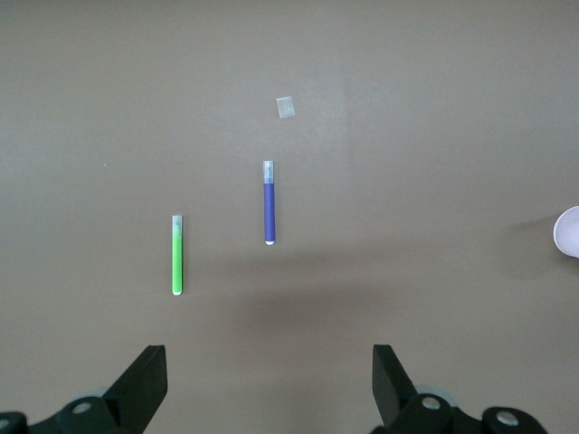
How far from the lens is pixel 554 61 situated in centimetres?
50.5

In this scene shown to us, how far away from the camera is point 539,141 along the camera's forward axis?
0.524m

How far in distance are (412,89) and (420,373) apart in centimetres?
46.4

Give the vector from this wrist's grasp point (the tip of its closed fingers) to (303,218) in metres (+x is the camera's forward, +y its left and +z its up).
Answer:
(0.395, -0.028, 0.066)

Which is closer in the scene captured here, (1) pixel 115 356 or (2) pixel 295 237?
(2) pixel 295 237

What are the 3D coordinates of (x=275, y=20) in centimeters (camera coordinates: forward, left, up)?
(51.2, 2.5, 29.5)

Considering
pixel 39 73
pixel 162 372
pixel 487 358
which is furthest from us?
pixel 487 358

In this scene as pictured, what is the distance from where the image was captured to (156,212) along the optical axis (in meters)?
0.567

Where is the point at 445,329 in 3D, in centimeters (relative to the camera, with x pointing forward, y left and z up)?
(57.9, -25.4, -18.1)

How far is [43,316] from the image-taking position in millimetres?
606

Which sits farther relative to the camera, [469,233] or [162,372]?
[469,233]

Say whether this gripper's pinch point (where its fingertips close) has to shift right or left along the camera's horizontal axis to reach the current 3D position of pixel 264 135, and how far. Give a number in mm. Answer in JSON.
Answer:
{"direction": "left", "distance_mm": 32}

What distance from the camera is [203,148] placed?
1.796ft

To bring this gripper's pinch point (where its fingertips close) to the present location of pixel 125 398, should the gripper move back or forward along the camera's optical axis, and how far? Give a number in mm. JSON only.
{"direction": "back", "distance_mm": 50}

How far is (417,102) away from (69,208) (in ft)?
1.898

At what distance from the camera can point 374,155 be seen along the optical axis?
1.765ft

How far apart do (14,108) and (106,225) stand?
0.228 metres

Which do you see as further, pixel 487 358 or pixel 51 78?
pixel 487 358

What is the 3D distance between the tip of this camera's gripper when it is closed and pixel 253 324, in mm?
445

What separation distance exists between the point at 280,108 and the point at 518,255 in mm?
443

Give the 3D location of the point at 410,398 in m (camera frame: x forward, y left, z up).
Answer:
(0.112, -0.038, -0.057)

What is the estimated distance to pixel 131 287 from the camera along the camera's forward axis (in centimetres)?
59.0

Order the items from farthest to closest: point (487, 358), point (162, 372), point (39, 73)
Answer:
point (487, 358), point (39, 73), point (162, 372)

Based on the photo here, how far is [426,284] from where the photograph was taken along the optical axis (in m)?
0.568

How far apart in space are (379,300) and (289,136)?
0.991ft

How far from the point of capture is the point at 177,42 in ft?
1.714

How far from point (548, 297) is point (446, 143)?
0.304 m
